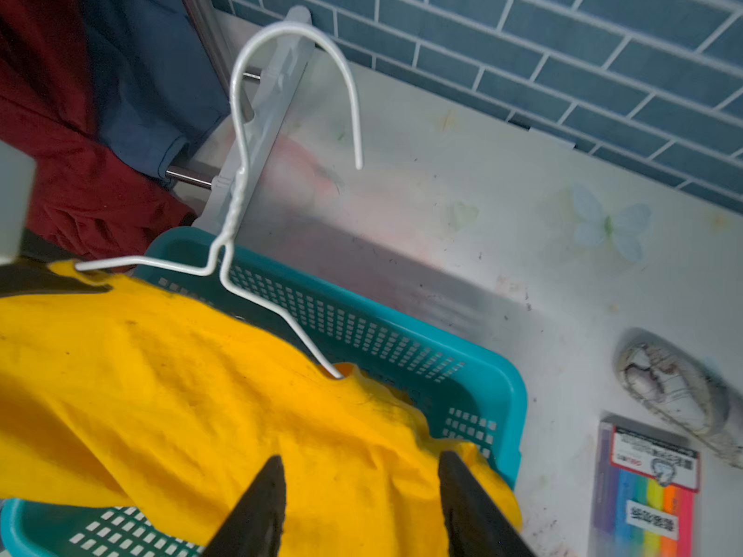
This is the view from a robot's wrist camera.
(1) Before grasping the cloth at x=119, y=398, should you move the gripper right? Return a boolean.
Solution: false
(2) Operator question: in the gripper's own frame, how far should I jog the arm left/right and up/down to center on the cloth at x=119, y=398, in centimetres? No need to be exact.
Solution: left: 16 cm and down: 7 cm
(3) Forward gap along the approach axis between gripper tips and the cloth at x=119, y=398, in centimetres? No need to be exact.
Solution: ~9 cm
